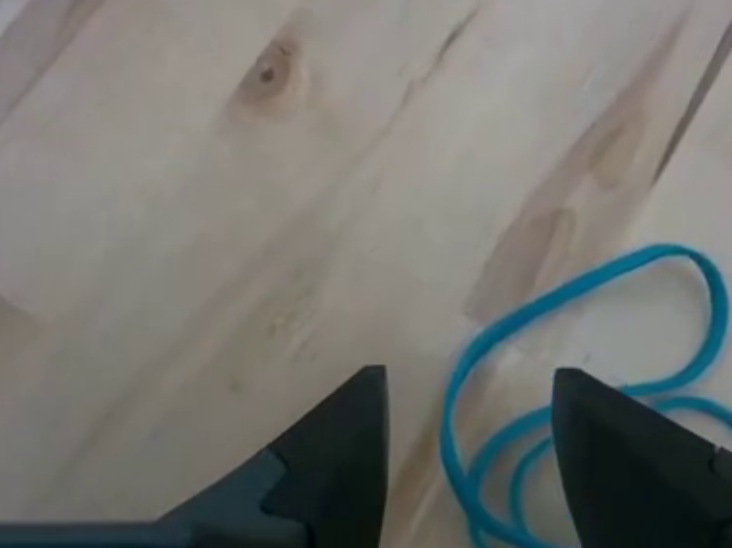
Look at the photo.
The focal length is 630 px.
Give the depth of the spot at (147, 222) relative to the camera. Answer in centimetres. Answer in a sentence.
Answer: It's roughly 12.9cm from the lens.
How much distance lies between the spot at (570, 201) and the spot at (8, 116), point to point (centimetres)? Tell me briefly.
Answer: Estimated: 11.7cm.
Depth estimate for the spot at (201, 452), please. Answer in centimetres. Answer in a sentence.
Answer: The camera is 12.4cm from the spot at (201, 452).
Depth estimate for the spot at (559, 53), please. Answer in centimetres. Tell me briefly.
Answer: Maybe 13.9cm.
